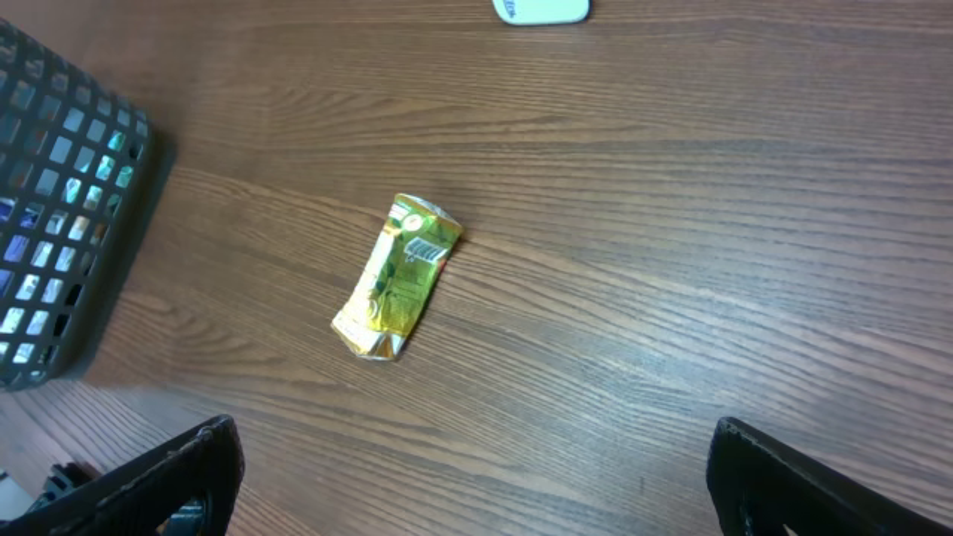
| length (the yellow-green packet) | 0.134 m |
| the basket depth value | 0.530 m |
| depth reading for the yellow-green packet | 0.385 m |
| Distance (the basket seen at (84, 155), the yellow-green packet seen at (375, 319)) | 0.416 m |
